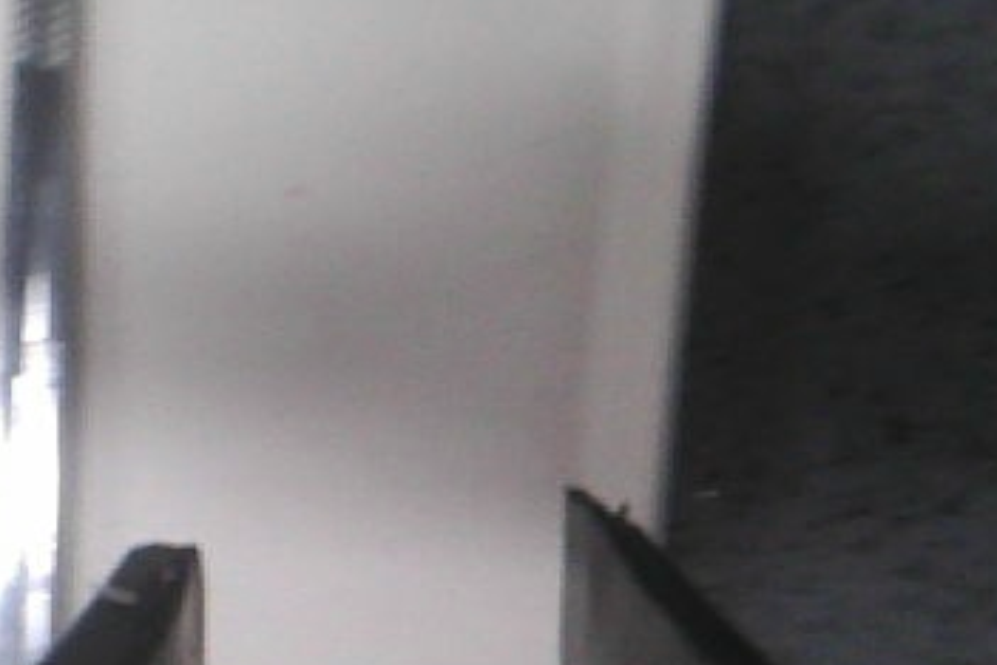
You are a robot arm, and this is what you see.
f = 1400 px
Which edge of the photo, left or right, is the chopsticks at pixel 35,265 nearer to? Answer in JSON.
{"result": "left"}
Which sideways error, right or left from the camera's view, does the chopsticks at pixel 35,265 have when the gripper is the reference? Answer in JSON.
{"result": "left"}
